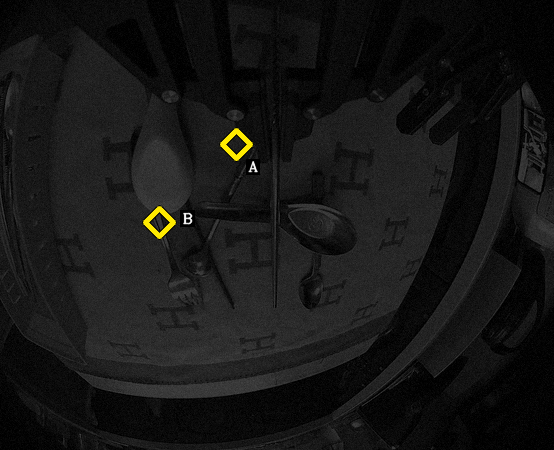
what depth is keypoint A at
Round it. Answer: Roughly 14cm
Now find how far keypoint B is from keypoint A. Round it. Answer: Roughly 8cm
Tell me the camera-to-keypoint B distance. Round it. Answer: Roughly 13cm
